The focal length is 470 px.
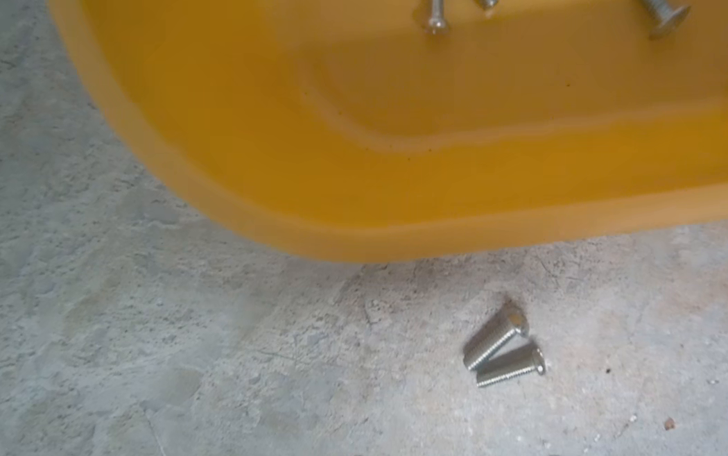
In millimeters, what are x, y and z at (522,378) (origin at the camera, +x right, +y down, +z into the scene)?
(51, 45, 144)

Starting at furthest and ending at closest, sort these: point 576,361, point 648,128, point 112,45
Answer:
1. point 576,361
2. point 648,128
3. point 112,45

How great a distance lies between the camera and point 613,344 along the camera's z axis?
13.5cm

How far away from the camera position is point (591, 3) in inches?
4.53

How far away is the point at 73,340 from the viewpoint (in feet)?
0.577

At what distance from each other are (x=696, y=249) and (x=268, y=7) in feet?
0.460

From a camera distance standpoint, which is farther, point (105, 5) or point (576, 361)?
point (576, 361)

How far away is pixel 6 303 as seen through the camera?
178 millimetres

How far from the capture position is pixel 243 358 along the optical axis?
0.164 m

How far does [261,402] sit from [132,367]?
4.3 cm

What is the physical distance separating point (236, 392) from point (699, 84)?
0.550ft

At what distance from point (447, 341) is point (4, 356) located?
14.5 centimetres

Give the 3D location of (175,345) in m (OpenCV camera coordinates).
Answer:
(-0.058, 0.035, 0.168)

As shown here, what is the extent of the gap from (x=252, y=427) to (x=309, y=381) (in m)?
0.025

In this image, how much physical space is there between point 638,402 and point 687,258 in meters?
0.046

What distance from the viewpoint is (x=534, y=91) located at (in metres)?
0.123

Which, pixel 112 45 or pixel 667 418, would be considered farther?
pixel 667 418

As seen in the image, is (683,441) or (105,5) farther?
(683,441)

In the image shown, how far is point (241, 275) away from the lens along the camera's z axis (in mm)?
159

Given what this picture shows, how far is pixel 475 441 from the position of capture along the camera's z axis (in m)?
0.151

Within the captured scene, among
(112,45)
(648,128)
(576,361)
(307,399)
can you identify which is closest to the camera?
(112,45)

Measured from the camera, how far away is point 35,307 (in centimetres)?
17.6

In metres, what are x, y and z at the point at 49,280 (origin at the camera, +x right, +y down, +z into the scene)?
(-0.096, 0.015, 0.173)
